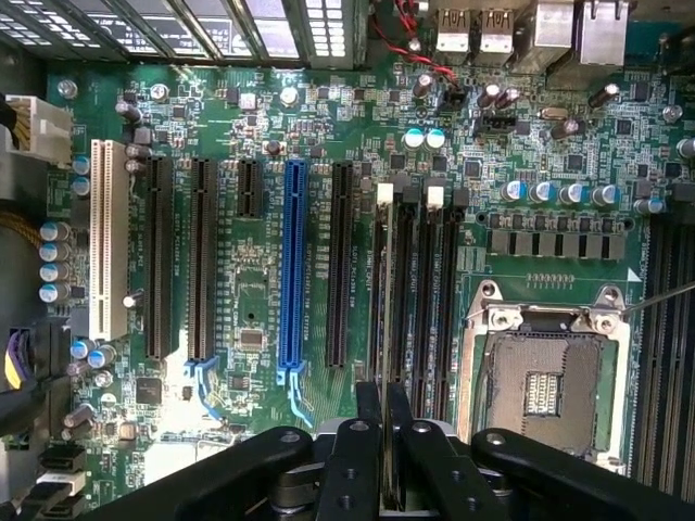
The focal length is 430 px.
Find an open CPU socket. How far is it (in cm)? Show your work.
Location: (542, 380)
Edges: (460, 372), (626, 379)
Span in pixels = sqrt((626 - 460)**2 + (379 - 372)**2) = 166 px
Physical span ~ 7.7 cm
Distance from the camera = focal length * physical span / span in pixels = 430 * 7.7 / 166 = 19.9 cm
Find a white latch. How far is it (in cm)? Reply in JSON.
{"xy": [384, 195], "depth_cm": 17.5}
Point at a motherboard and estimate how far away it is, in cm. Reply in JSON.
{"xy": [261, 98], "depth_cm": 19.1}
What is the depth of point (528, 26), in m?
0.165
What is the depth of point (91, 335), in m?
0.182
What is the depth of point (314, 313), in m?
0.196
